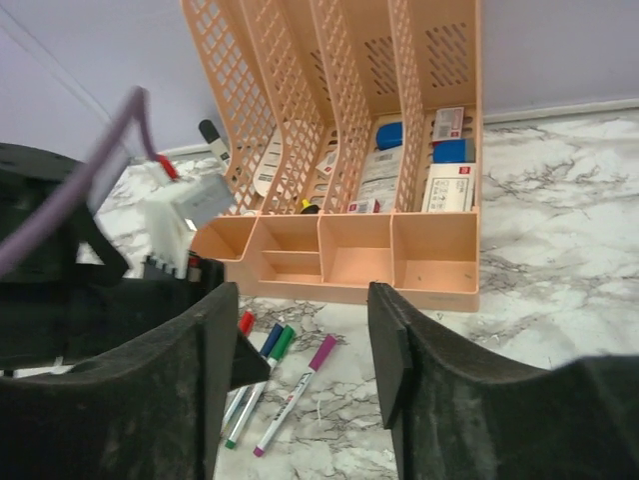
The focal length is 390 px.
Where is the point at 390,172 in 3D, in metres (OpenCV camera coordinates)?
(0.094, -0.093, 0.530)

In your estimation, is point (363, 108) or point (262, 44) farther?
point (363, 108)

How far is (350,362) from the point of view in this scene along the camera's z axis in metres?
0.418

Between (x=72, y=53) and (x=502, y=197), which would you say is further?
(x=72, y=53)

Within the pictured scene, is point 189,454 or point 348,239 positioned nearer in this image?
point 189,454

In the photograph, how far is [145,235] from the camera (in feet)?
2.161

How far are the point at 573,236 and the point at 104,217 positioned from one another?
29.43 inches

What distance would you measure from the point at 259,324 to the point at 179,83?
1.445 ft

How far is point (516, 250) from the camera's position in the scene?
42.9 centimetres

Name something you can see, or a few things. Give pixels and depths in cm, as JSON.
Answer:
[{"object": "pens", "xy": [302, 387], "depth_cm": 41.7}]

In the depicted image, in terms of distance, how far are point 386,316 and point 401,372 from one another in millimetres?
21

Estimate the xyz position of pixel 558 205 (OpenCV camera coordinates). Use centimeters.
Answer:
(27.0, -4.1, 44.4)

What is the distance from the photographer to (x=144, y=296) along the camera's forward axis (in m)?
0.254

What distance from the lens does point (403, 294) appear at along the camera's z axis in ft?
1.340

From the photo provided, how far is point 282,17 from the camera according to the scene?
1.661ft

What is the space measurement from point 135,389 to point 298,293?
409mm

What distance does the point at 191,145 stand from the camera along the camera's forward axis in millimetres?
778

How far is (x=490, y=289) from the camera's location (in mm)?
414
